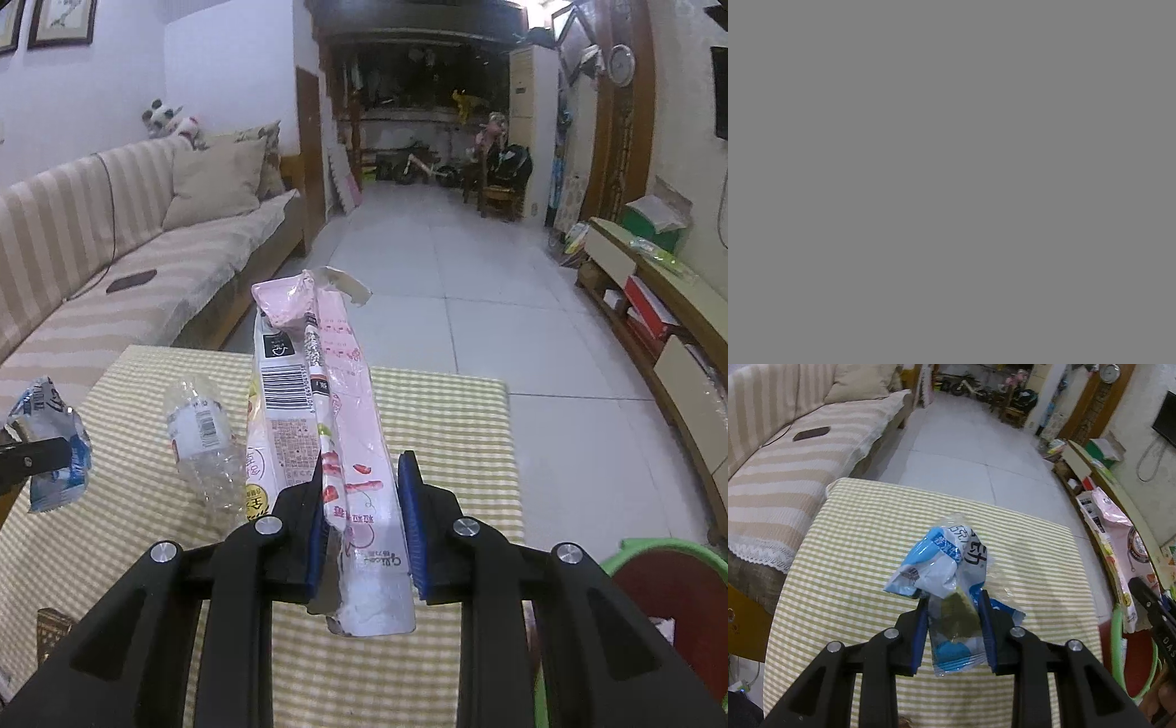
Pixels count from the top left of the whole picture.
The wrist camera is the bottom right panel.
Looking through the camera, the yellow striped cloth at (856, 551) is about 10.3 in away.
Looking through the camera, pixel (884, 428) is about 31.5 in away.
Looking through the camera, pixel (857, 441) is about 22.4 in away.
Looking through the camera, pixel (1026, 644) is about 2.6 in away.
Looking through the camera, pixel (1071, 441) is about 55.6 in away.
